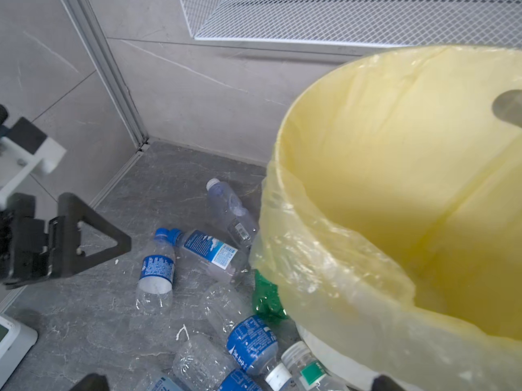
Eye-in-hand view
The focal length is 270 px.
The blue-capped bottle at (157,273) is roughly 5.4 cm across.
In this image, the depth of the bin is roughly 36.6 cm.
The distance of the bin at (447,249) from the blue-capped bottle at (157,273) is about 43.1 cm.
